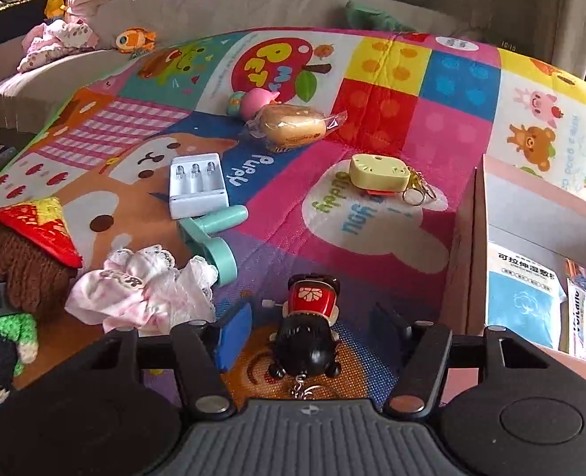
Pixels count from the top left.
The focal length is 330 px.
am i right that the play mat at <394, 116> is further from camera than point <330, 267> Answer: Yes.
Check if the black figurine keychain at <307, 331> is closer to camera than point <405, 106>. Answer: Yes.
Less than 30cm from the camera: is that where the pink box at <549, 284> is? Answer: Yes.
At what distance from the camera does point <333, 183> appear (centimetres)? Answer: Depth: 31.5cm.
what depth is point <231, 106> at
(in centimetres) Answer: About 40.4cm.
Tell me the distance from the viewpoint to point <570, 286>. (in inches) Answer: Looks like 7.5in.
